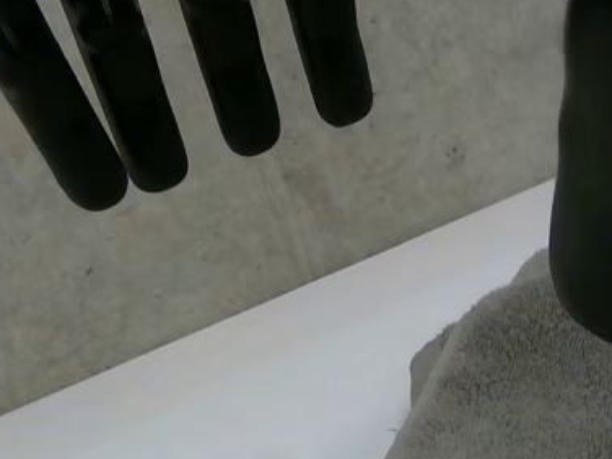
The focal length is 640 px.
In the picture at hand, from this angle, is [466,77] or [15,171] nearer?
[15,171]

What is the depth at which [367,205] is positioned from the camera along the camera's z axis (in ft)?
2.334

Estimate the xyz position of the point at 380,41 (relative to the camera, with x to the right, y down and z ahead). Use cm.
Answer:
(8.0, -20.4, 69.7)

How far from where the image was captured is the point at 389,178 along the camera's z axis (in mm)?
717

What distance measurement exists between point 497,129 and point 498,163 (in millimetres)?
40

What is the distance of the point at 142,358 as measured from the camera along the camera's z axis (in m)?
0.632

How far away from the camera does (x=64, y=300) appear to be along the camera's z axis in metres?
0.623

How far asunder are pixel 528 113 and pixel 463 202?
136 millimetres

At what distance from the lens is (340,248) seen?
707mm

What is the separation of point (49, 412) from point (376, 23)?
51.1cm

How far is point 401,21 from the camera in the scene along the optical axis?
0.703 m

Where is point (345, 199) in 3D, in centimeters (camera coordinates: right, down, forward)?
(4.4, -3.3, 70.3)

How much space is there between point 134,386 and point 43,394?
132 mm

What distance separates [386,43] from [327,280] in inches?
10.49

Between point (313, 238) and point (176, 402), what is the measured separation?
0.268 meters

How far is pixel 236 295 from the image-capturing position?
675 millimetres

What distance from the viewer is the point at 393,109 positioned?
2.329ft

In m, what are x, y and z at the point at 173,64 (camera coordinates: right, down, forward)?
(-0.131, -0.163, 0.633)

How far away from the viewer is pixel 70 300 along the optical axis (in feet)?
2.049
